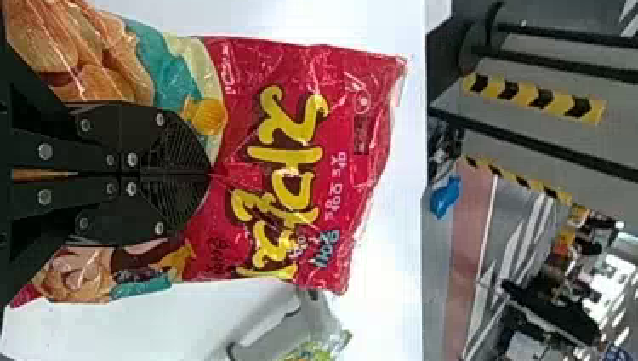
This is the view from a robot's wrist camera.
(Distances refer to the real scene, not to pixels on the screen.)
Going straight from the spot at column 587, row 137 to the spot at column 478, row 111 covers sixty-four centimetres.
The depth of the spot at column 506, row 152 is two hundred forty-five centimetres.
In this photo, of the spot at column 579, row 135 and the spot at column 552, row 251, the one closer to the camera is the spot at column 579, row 135.
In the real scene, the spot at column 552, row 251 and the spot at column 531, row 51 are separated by eight hundred ninety-four centimetres, point to point.
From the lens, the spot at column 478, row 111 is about two hundred forty-five centimetres away.
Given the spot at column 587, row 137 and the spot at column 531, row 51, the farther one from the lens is the spot at column 531, row 51.
